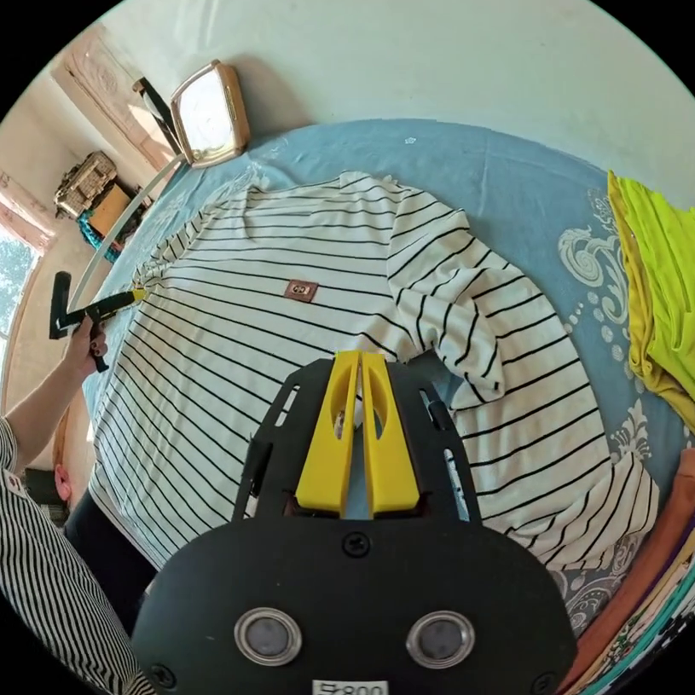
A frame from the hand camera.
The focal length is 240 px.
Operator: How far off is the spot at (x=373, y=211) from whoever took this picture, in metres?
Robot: ~0.385 m
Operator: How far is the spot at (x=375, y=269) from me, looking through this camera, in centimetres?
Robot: ~34.5 cm
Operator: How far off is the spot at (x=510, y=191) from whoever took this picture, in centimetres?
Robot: ~33.6 cm
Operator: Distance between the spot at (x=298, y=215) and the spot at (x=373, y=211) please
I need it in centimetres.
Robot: ~16.6 cm
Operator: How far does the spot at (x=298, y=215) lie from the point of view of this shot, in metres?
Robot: ~0.453 m
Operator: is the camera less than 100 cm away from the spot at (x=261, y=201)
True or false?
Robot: true
